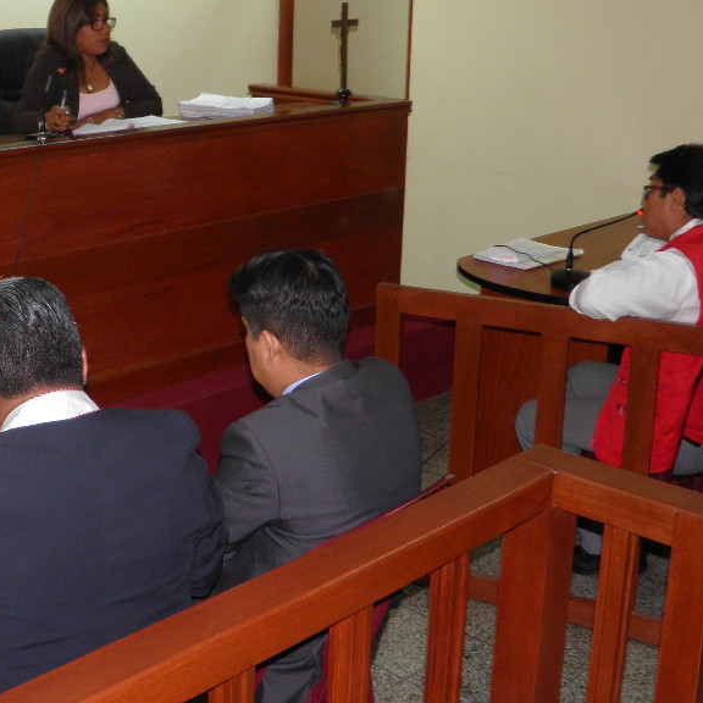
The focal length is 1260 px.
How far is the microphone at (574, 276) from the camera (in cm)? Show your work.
Edge pixels: (636, 210), (563, 291)
Real size across the view ≈ 35.4 cm
Apparent size = √((636 − 563)² + (291 − 210)²) = 109 px
Depth = focal length × real size / apparent size = 1260 × 35.4 / 109 = 409.2 cm
